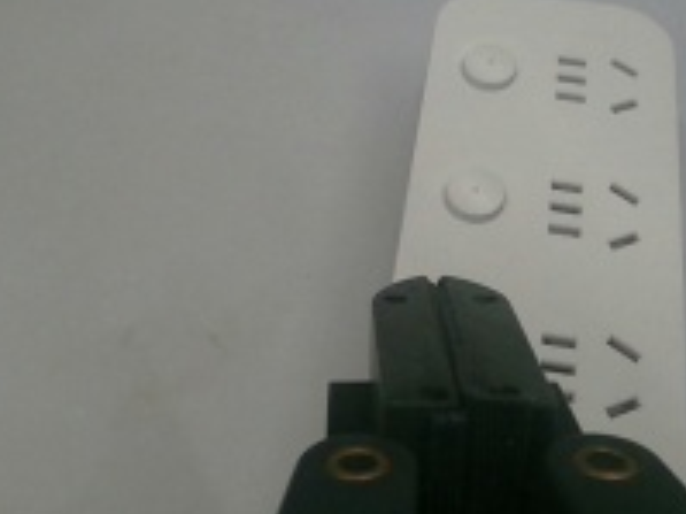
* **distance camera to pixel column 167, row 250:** 21.1 cm
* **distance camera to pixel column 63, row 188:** 22.0 cm
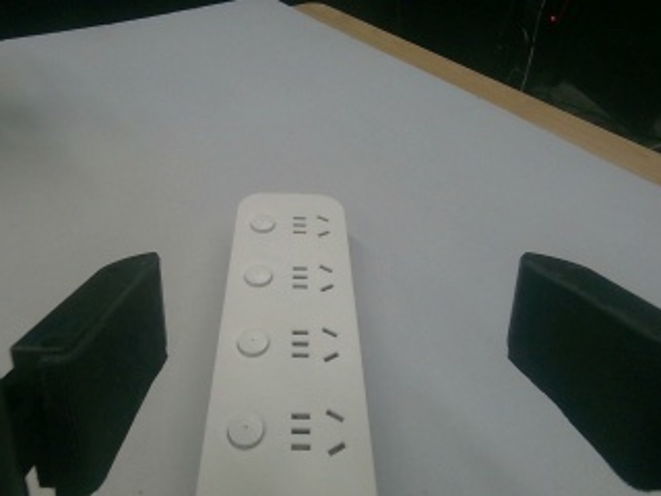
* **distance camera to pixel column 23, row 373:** 5.8 cm
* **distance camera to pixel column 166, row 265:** 27.6 cm
